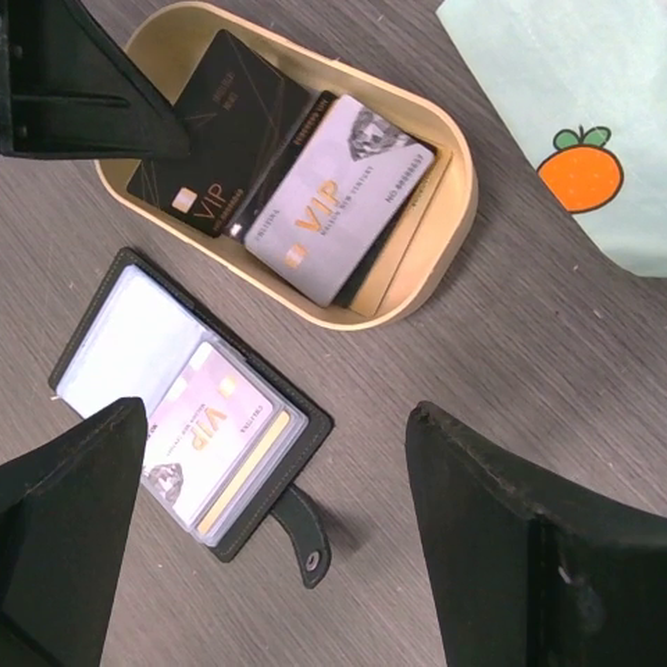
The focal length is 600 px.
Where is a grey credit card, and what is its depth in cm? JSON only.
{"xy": [353, 177], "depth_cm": 28.0}
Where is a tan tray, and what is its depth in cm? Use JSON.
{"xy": [174, 35], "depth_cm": 30.1}
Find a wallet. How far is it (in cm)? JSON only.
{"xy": [124, 357], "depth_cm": 34.3}
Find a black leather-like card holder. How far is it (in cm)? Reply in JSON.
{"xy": [280, 500], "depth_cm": 31.4}
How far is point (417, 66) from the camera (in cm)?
28.2
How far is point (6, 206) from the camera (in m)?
0.39
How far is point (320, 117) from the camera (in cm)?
28.6
